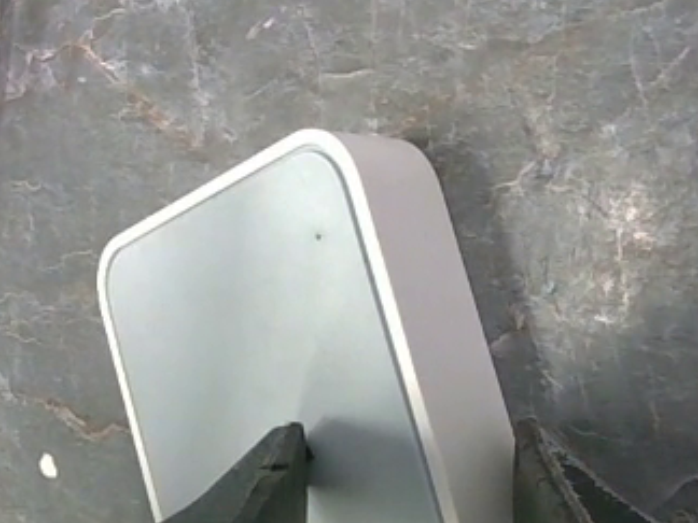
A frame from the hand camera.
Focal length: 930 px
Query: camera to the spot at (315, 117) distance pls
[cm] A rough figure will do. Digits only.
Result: 18
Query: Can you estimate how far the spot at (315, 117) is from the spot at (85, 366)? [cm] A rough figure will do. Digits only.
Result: 9
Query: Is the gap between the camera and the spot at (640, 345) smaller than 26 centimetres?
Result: Yes
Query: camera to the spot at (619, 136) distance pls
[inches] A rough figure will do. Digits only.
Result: 5
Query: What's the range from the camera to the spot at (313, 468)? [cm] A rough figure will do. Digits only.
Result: 15
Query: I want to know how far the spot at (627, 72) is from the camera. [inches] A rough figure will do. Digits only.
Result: 5
